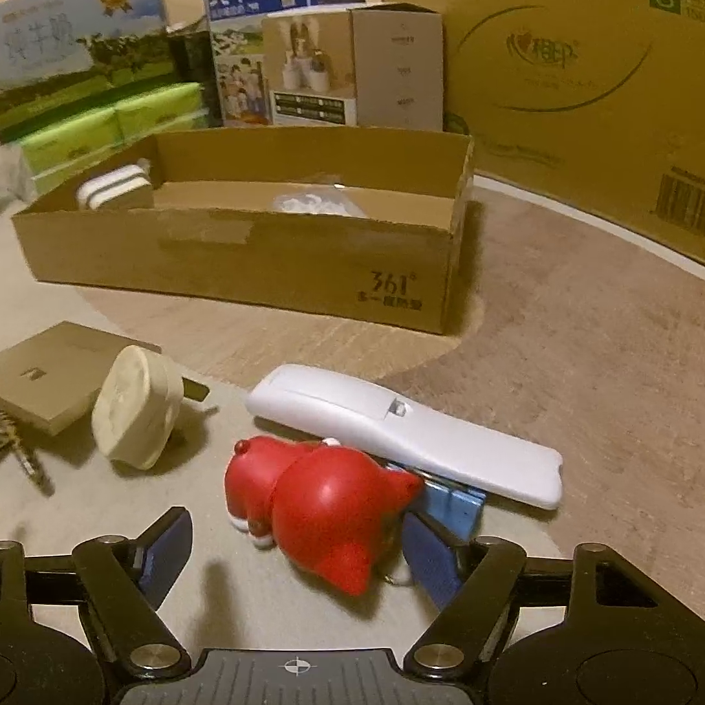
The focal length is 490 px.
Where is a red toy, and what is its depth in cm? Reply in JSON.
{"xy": [328, 503], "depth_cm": 15.2}
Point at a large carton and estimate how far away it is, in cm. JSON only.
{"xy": [342, 65], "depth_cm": 34.7}
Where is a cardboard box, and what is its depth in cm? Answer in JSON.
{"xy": [601, 80], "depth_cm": 29.0}
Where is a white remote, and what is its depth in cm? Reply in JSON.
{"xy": [328, 404], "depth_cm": 20.9}
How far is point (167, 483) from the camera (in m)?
0.21
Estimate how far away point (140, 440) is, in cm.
19.9
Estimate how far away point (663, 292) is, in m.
0.28
